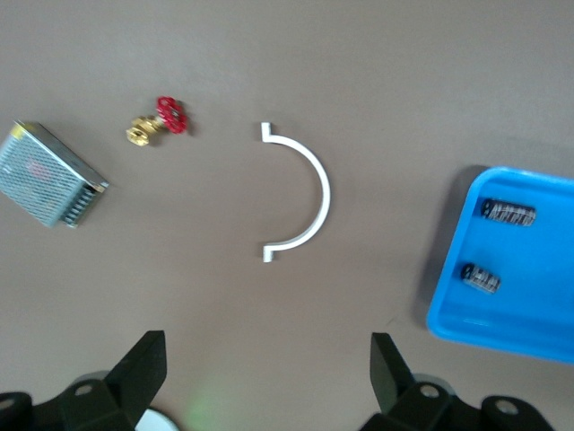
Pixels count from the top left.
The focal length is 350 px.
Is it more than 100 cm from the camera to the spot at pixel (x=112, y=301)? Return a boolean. false
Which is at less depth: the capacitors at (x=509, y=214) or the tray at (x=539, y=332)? Closer: the capacitors
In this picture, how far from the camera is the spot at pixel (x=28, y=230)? Roughly 54.3 cm from the viewpoint.
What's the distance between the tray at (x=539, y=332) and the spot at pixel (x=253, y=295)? Roughly 45.6 cm in a straight line.
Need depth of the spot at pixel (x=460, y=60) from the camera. Its depth is about 45.0 cm.
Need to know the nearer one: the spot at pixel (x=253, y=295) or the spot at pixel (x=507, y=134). Going with the spot at pixel (x=507, y=134).
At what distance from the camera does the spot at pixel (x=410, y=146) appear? The camera is 48.2 cm from the spot at pixel (x=410, y=146).
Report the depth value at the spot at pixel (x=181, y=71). I'd estimate 47.0 cm.
